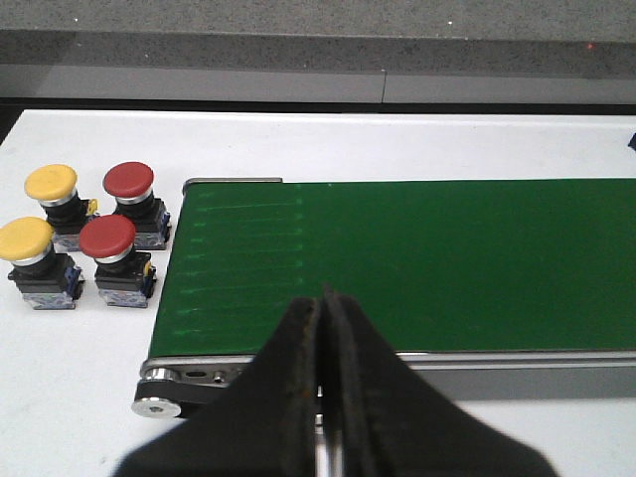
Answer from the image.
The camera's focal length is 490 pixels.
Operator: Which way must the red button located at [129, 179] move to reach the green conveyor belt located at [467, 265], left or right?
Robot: right
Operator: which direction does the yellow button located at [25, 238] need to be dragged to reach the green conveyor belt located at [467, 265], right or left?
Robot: right
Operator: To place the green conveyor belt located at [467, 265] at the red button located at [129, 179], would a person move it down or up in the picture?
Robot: up
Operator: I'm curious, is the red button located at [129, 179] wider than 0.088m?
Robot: No
